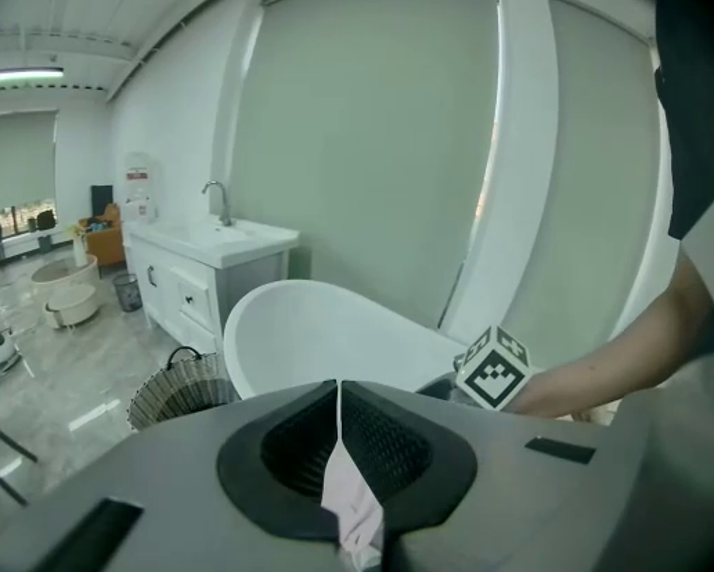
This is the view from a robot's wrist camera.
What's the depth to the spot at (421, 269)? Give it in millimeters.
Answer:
1061 mm
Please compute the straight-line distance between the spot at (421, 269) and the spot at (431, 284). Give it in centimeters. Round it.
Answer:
10 cm
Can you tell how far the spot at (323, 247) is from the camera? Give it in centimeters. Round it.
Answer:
120 cm
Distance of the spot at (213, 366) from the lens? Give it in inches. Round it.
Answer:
29 in
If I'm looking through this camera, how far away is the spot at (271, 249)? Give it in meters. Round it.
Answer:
0.87 m
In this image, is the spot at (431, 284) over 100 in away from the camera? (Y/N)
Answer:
N
